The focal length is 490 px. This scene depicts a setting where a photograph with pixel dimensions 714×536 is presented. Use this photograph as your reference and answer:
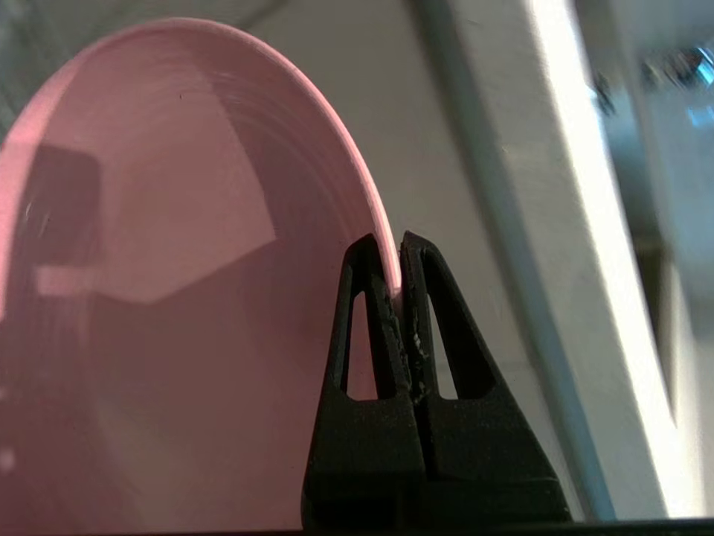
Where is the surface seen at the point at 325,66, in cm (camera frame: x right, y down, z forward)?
(-2.2, -13.7, 32.9)

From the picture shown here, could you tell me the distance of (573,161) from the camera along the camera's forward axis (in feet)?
0.901

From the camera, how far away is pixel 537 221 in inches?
11.83

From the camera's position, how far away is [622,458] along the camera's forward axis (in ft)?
1.134

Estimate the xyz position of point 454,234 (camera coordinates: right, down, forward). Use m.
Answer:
(0.071, -0.025, 0.352)

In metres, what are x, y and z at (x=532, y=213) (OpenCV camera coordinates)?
(0.109, -0.034, 0.300)

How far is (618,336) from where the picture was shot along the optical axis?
30.6 cm

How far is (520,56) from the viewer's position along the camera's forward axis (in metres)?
0.263

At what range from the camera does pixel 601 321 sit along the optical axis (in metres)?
0.307

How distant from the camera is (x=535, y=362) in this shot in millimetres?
374

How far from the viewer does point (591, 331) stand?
31.4 cm

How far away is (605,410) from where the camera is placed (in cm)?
33.4
